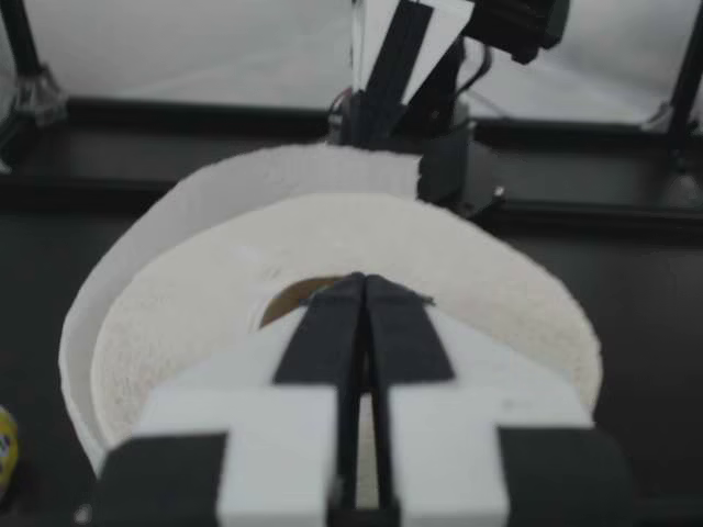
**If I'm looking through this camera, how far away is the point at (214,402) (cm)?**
I'd say 6.8cm.

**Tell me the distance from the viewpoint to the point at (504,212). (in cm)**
That's 63.7cm.

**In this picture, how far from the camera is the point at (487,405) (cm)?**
It's about 6.8cm away.

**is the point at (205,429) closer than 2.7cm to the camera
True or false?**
False.

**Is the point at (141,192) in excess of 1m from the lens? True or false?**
False.

